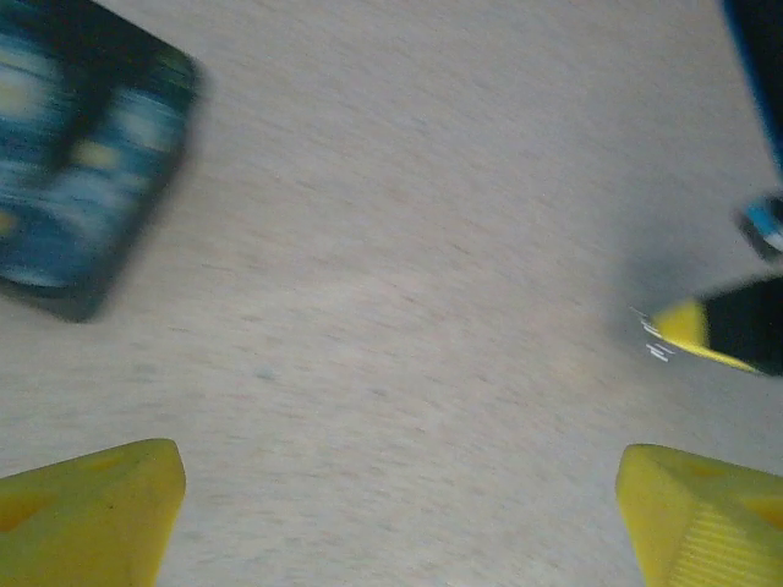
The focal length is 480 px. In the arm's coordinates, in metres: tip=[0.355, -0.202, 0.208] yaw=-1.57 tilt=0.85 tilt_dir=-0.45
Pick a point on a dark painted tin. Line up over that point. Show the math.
Dark painted tin: at (86, 159)
Spot straight below the gripper: (242, 438)
Error right in the picture ≈ -0.083 m
Error up in the picture ≈ 0.112 m
Picture right, in the arm's axes = (cos(yaw), sin(yaw)) = (cos(-1.57), sin(-1.57)) = (0.001, -1.000)
Picture up, in the arm's axes = (-sin(yaw), cos(yaw)) = (1.000, 0.001)
Move = error right × picture right + error up × picture up = -0.083 × (0.001, -1.000) + 0.112 × (1.000, 0.001) = (0.112, 0.083) m
New position = tip + move = (0.355, -0.202) + (0.112, 0.083) = (0.467, -0.119) m
Length of the move = √(0.112² + 0.083²) = 0.139 m
Lined up before the move (within 0.02 m)? 0.139 ≥ 0.02, so no
